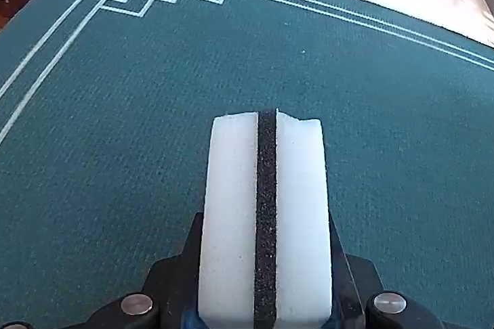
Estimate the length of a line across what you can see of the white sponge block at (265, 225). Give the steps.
Physical span ≈ 2.8 cm
Edge pixels: (203, 225), (328, 225)
Span in the image = 328 − 203 = 125 px
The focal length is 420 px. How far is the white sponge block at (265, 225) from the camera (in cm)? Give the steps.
Distance from the camera = focal length × physical span / span in the image = 420 × 2.8 / 125 = 9.4 cm
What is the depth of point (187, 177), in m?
0.16
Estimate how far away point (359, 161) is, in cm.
19.2
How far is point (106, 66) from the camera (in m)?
0.20
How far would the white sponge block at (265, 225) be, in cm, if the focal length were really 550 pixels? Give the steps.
Distance from the camera = focal length × physical span / span in the image = 550 × 2.8 / 125 = 12.3 cm
